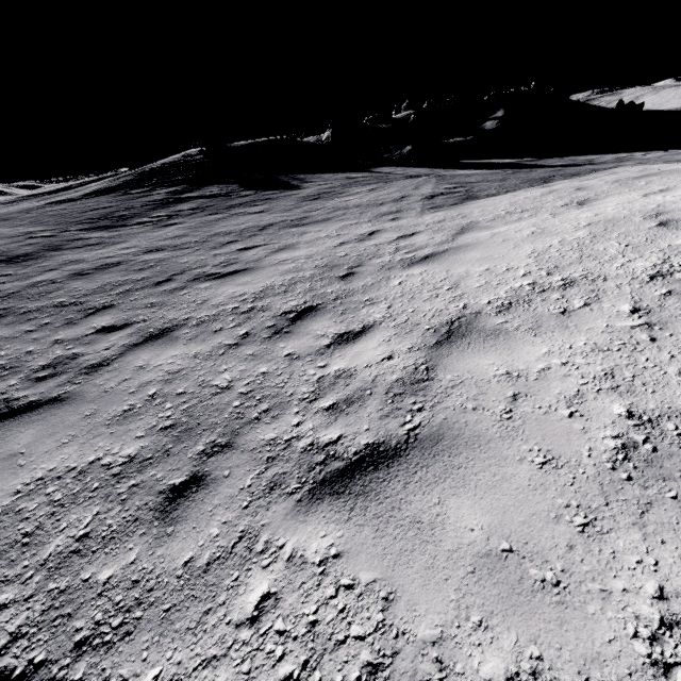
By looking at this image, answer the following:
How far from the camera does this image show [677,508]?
1620 millimetres

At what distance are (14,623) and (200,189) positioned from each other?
19.4m

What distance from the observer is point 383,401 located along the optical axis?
2.87 metres

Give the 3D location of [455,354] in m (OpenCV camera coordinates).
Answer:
(1.06, 0.13, 3.12)

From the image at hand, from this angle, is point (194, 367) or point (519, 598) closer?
point (519, 598)

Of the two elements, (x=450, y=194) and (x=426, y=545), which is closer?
(x=426, y=545)

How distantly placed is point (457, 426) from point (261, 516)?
147 cm

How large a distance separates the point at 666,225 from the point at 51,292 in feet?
34.9

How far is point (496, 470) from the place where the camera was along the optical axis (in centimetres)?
204

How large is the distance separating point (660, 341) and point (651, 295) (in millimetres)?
738

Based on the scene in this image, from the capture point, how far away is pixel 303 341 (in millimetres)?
4148

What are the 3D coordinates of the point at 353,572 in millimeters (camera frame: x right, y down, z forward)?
(70, 1219, 1785)

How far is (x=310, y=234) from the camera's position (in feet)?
29.7

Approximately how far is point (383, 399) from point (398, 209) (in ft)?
27.5

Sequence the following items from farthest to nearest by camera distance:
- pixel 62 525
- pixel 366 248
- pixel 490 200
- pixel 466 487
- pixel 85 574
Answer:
pixel 490 200
pixel 366 248
pixel 62 525
pixel 85 574
pixel 466 487

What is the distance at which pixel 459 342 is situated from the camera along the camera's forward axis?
3.28 meters

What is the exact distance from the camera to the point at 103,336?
530cm

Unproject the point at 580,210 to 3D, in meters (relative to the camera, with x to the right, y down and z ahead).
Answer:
(4.13, -2.24, 5.86)

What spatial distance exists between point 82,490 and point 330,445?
2024 millimetres

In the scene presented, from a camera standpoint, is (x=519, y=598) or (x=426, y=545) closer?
(x=519, y=598)

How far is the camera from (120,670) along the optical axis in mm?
1699

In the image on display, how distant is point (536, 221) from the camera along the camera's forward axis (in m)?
5.87

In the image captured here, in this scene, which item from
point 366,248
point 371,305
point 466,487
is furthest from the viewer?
point 366,248
